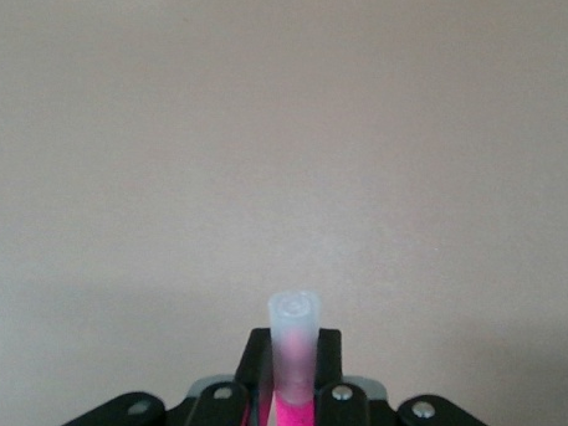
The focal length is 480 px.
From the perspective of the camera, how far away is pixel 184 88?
43.7 cm

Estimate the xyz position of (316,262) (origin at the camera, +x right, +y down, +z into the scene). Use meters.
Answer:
(0.025, 0.037, 0.365)

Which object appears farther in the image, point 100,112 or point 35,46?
point 35,46

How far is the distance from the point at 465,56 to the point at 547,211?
0.129 meters

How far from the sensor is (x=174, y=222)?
1.370 feet

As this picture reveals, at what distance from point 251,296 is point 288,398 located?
0.225 m

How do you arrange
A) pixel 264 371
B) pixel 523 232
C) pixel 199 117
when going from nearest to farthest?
pixel 264 371 → pixel 523 232 → pixel 199 117

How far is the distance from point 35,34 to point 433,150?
0.433 meters

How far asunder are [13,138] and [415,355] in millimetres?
440

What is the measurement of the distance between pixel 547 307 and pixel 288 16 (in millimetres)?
305

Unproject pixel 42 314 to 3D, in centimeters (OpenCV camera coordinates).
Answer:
(-21.6, 9.1, 45.4)

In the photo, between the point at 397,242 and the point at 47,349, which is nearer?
the point at 397,242

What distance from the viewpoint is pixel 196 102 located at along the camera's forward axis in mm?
430

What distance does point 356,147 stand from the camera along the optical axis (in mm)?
367

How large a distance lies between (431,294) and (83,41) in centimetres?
41.3

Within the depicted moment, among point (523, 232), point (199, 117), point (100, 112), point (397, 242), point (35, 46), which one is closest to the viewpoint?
point (523, 232)

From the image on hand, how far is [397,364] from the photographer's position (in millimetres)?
331

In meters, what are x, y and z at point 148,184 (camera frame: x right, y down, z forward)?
(-0.118, -0.026, 0.434)

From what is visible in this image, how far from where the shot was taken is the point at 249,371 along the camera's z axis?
0.137 metres

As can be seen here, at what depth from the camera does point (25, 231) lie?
47.8cm

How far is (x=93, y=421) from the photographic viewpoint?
11.3 centimetres

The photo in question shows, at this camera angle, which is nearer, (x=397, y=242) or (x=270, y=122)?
(x=397, y=242)

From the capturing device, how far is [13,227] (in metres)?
0.485
